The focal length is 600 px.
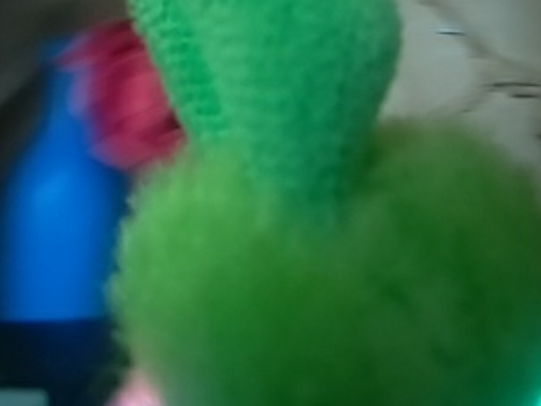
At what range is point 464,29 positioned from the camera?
6.59 inches

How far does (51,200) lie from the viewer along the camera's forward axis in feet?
0.556

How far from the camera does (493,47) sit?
0.167m

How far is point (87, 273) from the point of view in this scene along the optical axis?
0.569ft

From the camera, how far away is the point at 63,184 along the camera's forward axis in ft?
0.555

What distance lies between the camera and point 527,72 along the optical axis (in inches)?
6.53

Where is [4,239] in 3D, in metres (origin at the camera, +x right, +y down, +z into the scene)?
(-0.077, 0.011, 0.176)

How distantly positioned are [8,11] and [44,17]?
0.011m

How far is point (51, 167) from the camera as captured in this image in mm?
169

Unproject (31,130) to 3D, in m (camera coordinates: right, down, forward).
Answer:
(-0.077, -0.023, 0.194)

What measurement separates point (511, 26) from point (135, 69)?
0.108m

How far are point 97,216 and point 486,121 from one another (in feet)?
0.380

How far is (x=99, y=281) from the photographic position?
17.5cm

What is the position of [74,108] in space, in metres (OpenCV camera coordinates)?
(-0.055, -0.026, 0.168)

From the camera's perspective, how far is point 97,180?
170 millimetres
